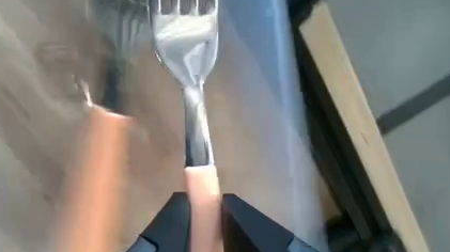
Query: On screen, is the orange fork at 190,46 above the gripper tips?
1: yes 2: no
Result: 1
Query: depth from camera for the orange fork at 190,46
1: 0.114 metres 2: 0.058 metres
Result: 1
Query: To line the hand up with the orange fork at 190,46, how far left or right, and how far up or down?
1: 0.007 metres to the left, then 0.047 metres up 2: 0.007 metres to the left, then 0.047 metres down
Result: 1
